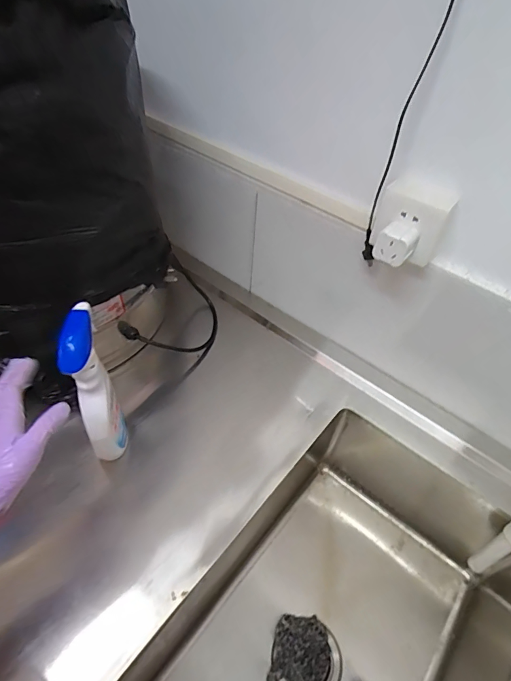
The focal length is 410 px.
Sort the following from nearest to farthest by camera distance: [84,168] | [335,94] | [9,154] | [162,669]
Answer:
[9,154] → [84,168] → [162,669] → [335,94]

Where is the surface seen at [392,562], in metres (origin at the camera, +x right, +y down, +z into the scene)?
(0.259, 0.420, 0.769)

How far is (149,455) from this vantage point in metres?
0.939

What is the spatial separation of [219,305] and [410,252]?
0.473 m

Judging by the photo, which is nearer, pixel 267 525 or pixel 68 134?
pixel 68 134

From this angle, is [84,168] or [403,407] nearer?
[84,168]

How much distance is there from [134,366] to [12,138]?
1.468ft

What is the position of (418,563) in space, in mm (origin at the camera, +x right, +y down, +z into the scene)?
(307, 419, 764)

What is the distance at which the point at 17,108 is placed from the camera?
15.72 inches

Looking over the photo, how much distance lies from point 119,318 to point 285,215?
1.099 feet

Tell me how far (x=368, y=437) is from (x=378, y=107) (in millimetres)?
846

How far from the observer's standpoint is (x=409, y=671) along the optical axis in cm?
66.3

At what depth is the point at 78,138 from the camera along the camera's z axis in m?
0.469

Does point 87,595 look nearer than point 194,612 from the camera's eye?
No

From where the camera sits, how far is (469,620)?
693mm

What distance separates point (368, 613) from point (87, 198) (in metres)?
0.819

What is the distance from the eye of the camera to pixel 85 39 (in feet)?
1.411

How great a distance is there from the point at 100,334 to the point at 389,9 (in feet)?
2.962

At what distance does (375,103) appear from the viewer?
3.461 ft

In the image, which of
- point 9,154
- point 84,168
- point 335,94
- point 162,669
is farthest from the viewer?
point 335,94

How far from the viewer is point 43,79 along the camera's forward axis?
1.388 feet

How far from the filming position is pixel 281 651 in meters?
0.657

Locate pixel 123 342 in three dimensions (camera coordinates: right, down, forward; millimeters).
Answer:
(-234, 3, 721)
